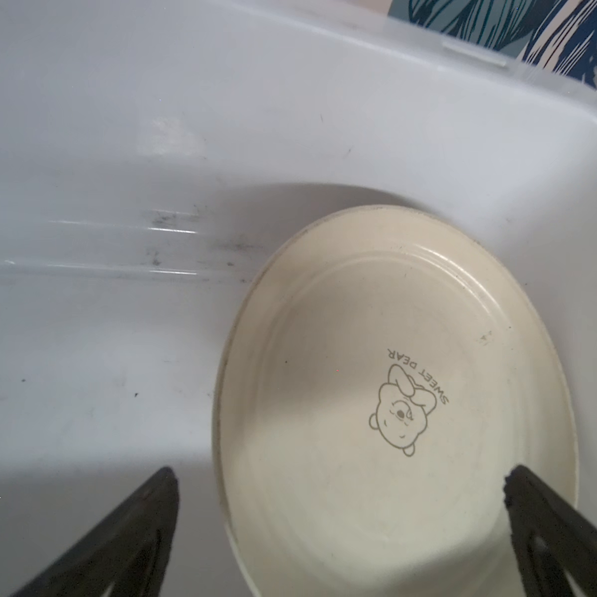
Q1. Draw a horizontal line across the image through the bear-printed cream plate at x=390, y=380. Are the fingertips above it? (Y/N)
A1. N.

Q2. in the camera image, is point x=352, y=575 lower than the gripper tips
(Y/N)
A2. Y.

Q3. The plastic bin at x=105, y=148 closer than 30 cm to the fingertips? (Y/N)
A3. Y.

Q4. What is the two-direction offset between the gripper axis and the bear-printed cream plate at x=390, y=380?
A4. Right 2.9 cm, down 3.4 cm.

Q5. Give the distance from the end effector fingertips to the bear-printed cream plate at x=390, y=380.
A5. 9.2 cm.

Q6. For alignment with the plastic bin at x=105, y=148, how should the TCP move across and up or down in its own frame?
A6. Left 11.6 cm, up 7.2 cm.

